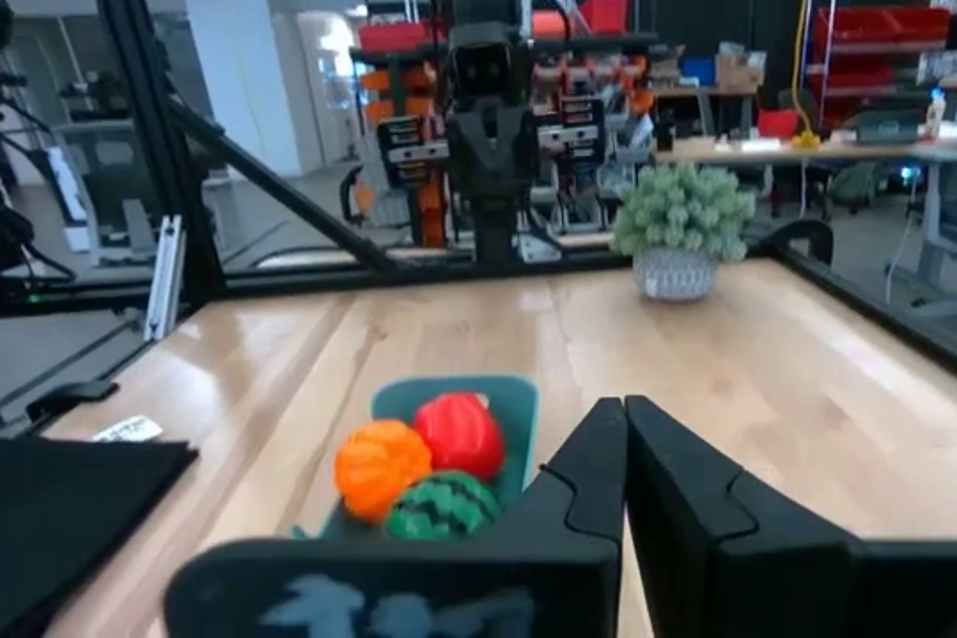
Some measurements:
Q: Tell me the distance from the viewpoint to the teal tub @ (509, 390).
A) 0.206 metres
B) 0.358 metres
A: B
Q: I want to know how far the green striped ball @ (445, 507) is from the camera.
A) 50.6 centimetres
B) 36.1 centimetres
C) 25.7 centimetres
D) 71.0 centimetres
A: C
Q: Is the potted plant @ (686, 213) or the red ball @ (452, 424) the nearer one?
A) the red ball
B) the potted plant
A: A
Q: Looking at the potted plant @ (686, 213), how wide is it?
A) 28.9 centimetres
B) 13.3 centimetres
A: B
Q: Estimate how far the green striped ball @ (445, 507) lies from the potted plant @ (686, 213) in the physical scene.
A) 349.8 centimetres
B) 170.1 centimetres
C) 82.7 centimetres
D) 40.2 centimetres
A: D
